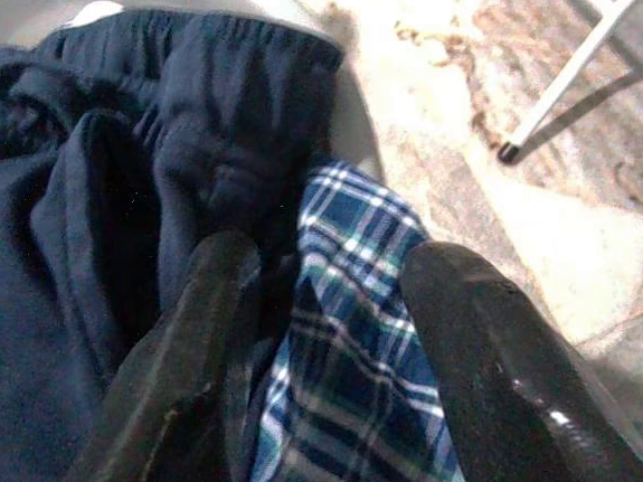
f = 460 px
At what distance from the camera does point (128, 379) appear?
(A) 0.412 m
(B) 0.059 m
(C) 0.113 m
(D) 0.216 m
B
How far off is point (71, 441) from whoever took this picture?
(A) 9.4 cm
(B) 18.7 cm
A
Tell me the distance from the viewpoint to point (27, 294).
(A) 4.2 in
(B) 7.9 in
A
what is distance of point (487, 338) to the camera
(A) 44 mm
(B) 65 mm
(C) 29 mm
B
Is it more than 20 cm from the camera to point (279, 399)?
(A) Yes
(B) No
B
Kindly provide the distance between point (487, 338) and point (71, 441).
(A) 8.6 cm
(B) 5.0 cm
A
